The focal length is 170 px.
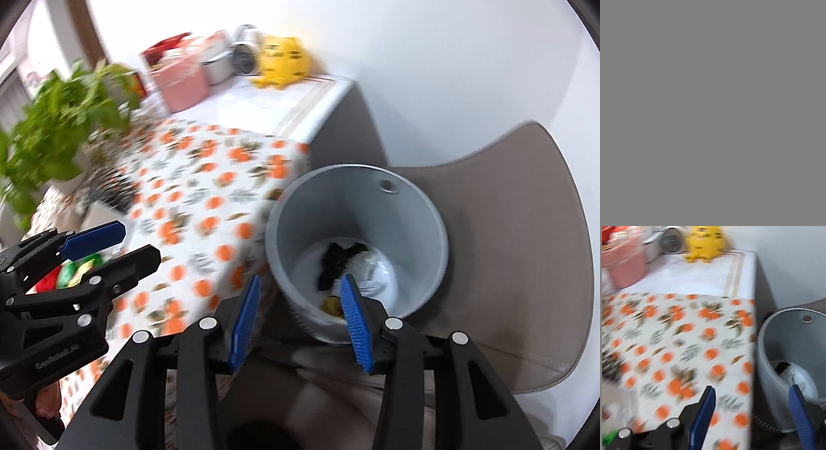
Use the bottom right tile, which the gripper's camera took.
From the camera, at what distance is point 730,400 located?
0.237 metres

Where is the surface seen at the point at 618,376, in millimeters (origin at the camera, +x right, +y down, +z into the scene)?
(-174, 64, 272)

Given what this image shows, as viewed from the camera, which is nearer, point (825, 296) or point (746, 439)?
point (746, 439)

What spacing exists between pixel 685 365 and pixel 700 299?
162 millimetres

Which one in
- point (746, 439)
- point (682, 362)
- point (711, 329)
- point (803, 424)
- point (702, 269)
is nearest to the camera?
point (803, 424)

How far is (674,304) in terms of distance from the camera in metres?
0.372

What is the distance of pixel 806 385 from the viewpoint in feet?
1.630

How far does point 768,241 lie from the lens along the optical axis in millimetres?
503

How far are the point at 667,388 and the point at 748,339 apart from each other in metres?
0.161

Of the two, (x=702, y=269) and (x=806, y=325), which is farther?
(x=702, y=269)

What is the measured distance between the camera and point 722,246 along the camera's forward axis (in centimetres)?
49.6

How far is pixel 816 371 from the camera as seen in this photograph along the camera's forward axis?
463 millimetres

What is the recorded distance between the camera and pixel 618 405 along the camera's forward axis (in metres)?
0.240

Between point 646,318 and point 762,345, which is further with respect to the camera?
point 646,318

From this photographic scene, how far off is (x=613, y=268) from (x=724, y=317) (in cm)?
33.8

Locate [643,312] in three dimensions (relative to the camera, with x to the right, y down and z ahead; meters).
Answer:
(-0.160, -0.058, 0.364)

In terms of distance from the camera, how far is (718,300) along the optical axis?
371 mm

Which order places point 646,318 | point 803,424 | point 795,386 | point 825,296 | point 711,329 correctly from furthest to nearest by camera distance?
point 825,296 → point 646,318 → point 711,329 → point 795,386 → point 803,424

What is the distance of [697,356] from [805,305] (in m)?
0.456

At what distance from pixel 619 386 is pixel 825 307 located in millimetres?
600

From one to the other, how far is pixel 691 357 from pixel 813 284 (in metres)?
0.575

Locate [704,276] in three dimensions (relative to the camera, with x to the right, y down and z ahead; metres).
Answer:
(-0.030, -0.162, 0.441)

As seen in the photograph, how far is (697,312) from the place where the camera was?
35.0 centimetres
